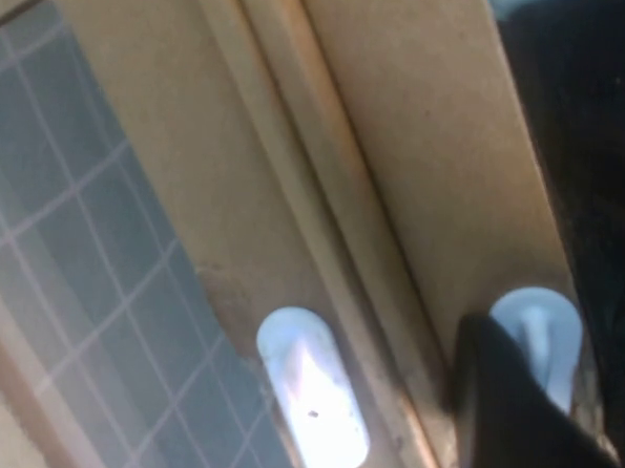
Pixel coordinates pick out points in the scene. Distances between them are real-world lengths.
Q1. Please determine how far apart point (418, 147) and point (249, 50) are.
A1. Taking depth into account, point (418, 147) and point (249, 50) are 3 centimeters apart.

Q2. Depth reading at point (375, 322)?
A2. Point (375, 322) has a depth from the camera of 12 centimeters.

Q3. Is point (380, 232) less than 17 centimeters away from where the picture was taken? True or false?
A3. true

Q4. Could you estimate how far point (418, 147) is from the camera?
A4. Point (418, 147) lies at roughly 11 centimeters from the camera.

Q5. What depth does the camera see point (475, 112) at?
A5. Measured from the camera, point (475, 112) is 10 centimeters away.

